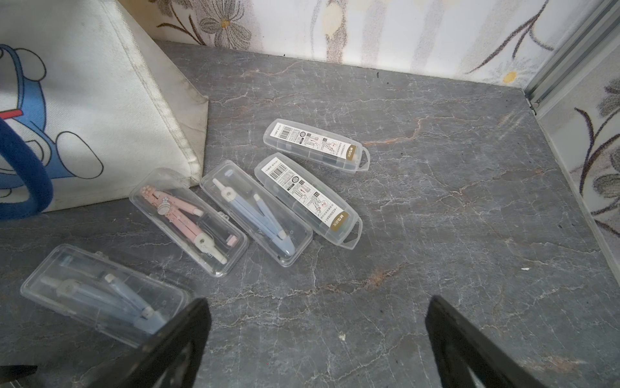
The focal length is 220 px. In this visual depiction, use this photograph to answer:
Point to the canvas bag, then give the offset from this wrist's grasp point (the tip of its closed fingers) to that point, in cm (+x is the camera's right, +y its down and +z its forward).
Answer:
(100, 84), offset (-18.4, -13.3, 9.1)

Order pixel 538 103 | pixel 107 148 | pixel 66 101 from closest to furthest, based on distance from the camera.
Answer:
pixel 66 101
pixel 107 148
pixel 538 103

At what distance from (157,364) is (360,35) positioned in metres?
0.471

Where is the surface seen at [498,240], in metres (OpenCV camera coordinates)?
(0.206, 0.055, 0.244)

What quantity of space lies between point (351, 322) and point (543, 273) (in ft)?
0.687

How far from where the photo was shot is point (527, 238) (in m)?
0.247

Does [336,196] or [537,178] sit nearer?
[336,196]

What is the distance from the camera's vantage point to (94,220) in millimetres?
244

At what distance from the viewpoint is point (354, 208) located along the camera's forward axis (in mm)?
260

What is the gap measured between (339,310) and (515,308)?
0.170 meters

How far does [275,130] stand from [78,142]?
19.7 centimetres

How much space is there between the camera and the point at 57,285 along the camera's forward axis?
208mm

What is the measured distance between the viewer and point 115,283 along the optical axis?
212 millimetres

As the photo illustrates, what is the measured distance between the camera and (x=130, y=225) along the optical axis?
0.794ft

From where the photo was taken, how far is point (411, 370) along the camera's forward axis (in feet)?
0.605

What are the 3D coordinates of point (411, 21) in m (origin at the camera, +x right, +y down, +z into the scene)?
(0.164, -0.263, 0.369)

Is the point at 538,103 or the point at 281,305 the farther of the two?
the point at 538,103

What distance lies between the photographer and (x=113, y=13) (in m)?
0.157
